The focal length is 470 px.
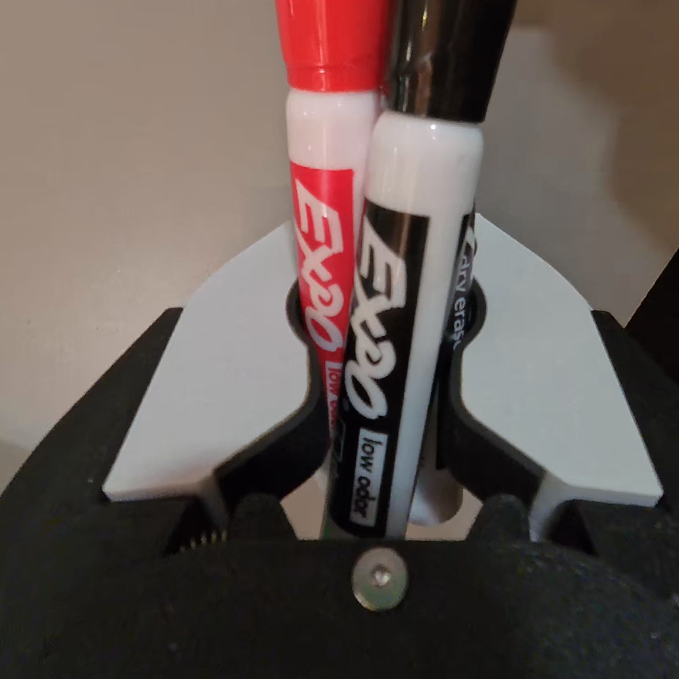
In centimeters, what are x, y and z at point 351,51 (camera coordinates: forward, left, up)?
(6.1, -0.2, 4.2)

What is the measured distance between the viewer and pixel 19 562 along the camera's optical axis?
0.214 feet

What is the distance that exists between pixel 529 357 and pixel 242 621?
56 millimetres

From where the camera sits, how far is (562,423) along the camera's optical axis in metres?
0.071

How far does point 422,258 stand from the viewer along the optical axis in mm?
67

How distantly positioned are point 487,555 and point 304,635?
0.067ft

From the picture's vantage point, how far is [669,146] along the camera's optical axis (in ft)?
0.387

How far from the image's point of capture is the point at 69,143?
137mm

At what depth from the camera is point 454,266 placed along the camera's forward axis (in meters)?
0.070

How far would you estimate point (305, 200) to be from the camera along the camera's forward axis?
78mm

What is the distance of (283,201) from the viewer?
0.140m

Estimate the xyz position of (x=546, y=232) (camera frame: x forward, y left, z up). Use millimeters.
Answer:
(136, -65, 34)

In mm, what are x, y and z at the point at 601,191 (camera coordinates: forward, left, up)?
(127, -79, 45)

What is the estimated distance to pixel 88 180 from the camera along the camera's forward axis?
14.2cm
